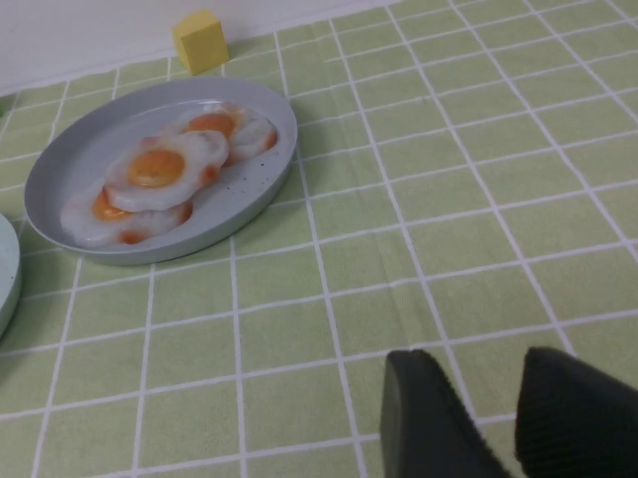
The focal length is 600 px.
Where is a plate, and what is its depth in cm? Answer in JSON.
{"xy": [71, 164], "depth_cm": 44.0}
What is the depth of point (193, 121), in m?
0.44
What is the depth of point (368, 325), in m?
0.29
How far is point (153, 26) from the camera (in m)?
0.54
